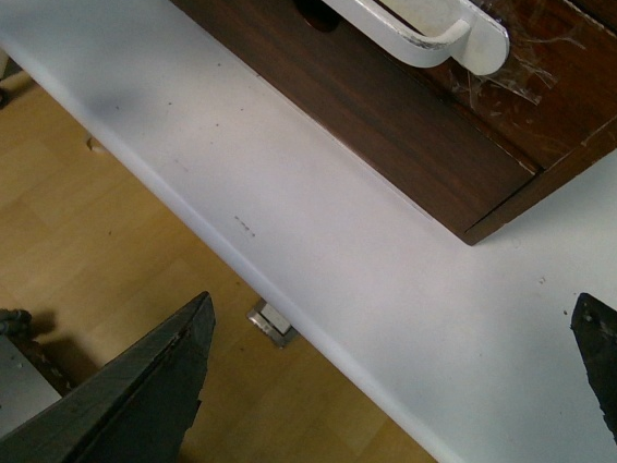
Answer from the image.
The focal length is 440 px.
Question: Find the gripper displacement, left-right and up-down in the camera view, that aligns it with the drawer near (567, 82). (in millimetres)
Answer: Move 88 mm to the right and 22 mm up.

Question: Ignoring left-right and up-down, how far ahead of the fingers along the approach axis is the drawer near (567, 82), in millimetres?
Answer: I'd say 117 mm.

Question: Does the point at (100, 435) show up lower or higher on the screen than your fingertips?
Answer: The point at (100, 435) is lower in the image.

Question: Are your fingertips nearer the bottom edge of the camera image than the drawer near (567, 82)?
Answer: Yes.

